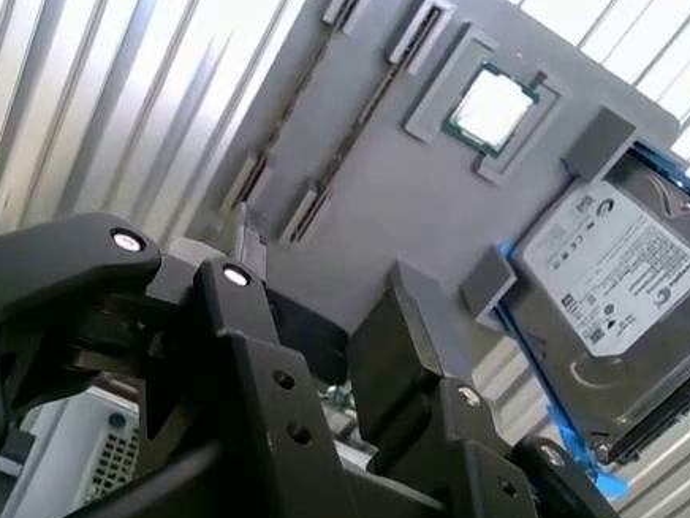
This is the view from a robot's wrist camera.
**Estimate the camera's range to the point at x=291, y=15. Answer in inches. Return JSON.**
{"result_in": 12.4}

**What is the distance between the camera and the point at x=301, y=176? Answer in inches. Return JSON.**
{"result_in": 13.7}

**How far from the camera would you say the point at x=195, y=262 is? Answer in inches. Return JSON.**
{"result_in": 4.7}

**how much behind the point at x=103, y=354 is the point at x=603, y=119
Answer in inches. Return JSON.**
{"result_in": 9.4}

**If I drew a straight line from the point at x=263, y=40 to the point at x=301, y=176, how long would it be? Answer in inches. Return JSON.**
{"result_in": 2.9}

